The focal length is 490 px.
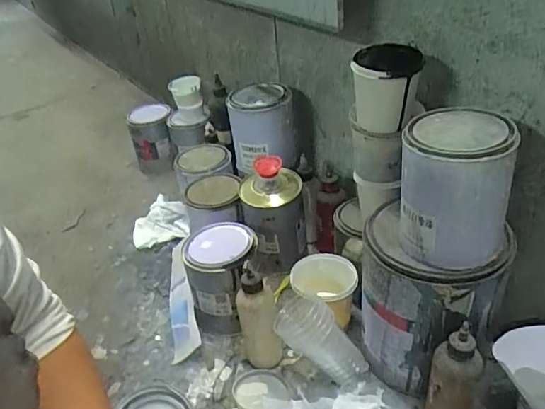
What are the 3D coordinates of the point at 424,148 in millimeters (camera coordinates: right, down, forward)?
(142, -52, 456)

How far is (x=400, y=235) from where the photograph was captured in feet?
1.750

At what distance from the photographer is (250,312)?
60.9 cm

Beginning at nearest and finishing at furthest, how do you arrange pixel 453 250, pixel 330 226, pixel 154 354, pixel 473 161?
1. pixel 473 161
2. pixel 453 250
3. pixel 154 354
4. pixel 330 226

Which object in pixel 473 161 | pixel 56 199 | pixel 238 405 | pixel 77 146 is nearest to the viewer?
pixel 473 161

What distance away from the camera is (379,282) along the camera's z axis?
55.1cm

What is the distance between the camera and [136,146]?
3.647ft

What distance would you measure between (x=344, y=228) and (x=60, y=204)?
73.6 cm

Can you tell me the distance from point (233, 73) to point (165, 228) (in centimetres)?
35.1

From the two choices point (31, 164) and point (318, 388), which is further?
point (31, 164)

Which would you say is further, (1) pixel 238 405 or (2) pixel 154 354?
(2) pixel 154 354

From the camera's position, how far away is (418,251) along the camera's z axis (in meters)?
0.514

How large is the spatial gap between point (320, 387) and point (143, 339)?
27.9cm

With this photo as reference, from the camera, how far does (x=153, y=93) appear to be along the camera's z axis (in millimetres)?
1480

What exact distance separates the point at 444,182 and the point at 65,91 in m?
1.414

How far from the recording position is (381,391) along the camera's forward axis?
61.9 centimetres

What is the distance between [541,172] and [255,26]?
21.66 inches

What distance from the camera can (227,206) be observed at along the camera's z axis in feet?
2.520

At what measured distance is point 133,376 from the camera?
26.81 inches

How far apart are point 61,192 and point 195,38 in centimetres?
48.4

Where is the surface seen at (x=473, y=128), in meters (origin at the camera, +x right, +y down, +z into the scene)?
(0.199, -0.075, 0.482)

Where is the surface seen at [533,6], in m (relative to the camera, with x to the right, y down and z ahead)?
(0.237, -0.179, 0.442)

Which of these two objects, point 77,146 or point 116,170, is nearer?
point 116,170
